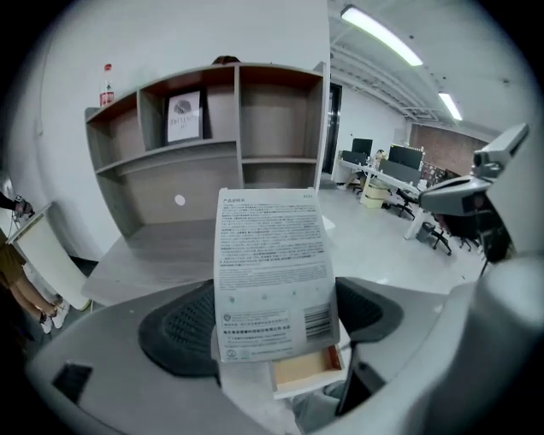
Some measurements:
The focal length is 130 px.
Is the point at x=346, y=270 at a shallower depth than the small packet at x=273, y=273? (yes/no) no
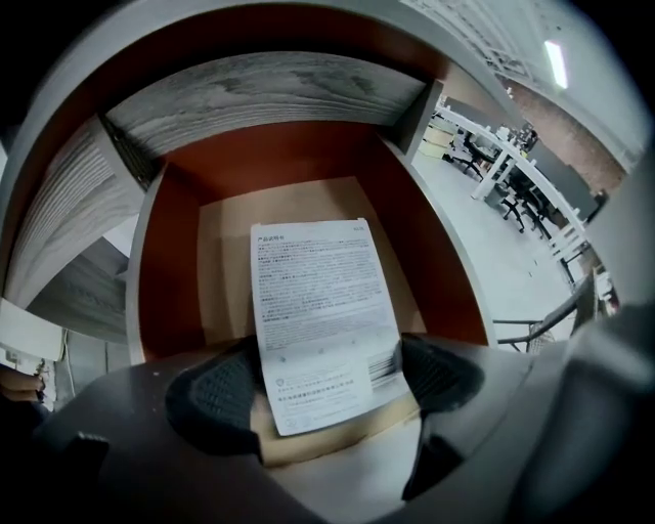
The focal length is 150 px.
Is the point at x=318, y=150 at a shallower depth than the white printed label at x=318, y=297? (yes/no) no
